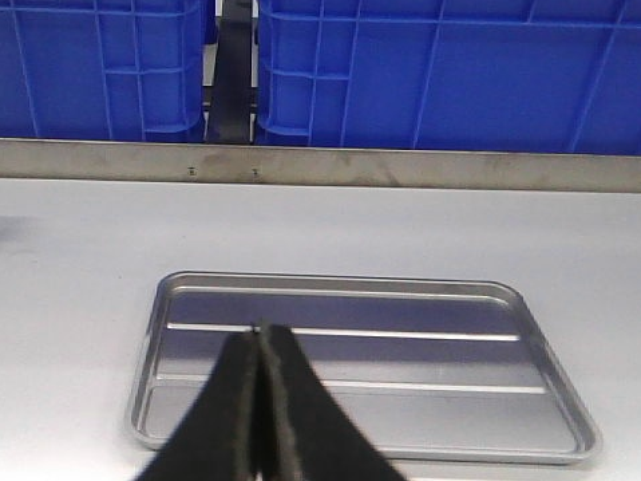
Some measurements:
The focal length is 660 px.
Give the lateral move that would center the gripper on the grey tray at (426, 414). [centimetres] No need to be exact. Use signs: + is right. 9
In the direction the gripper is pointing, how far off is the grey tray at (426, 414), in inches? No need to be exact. 8
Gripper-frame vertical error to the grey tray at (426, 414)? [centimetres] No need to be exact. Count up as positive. -16
